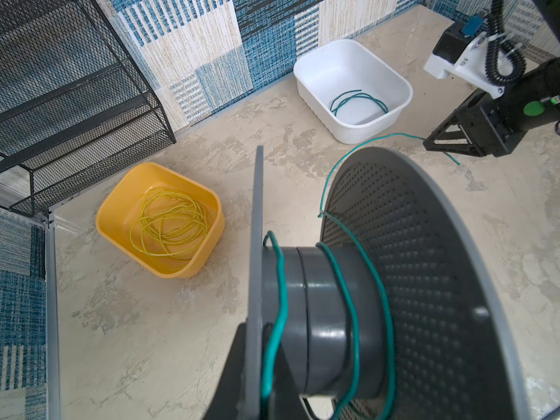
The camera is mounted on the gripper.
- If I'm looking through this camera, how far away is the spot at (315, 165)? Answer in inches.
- 19.8in
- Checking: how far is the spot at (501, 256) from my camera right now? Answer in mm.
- 400mm
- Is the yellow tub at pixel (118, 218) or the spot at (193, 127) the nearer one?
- The yellow tub at pixel (118, 218)
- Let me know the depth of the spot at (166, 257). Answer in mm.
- 441mm
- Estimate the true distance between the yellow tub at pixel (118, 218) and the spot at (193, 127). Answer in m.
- 0.275m
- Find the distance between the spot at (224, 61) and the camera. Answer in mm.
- 547mm
